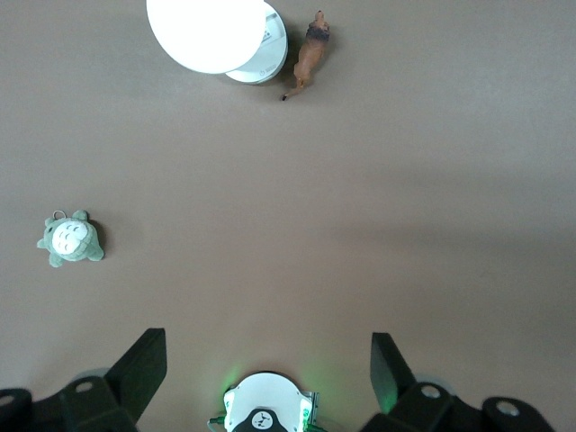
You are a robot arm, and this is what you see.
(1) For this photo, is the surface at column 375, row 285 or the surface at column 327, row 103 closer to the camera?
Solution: the surface at column 327, row 103
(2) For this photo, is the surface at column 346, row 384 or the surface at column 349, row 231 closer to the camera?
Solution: the surface at column 349, row 231
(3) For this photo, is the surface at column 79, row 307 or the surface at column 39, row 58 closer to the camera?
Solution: the surface at column 39, row 58
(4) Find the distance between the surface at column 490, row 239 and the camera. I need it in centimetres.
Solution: ~63.0 centimetres
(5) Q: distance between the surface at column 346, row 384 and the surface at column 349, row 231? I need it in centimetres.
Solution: ~34.4 centimetres
